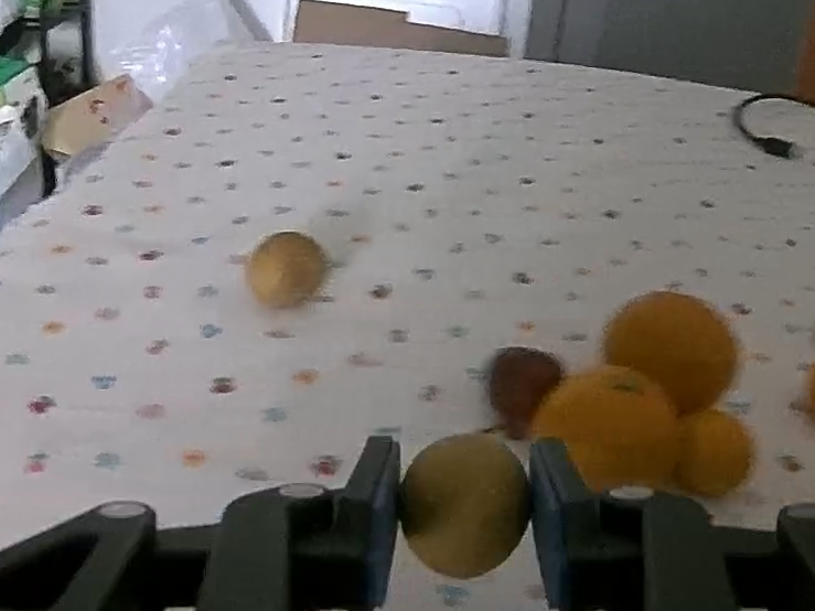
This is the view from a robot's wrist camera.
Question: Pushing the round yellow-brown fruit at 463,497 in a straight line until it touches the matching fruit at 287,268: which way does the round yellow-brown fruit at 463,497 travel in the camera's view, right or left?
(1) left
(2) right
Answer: 1

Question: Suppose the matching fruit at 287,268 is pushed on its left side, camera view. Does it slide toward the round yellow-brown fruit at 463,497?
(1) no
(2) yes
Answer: 2

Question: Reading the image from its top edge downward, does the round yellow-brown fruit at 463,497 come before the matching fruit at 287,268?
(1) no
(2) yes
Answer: 1

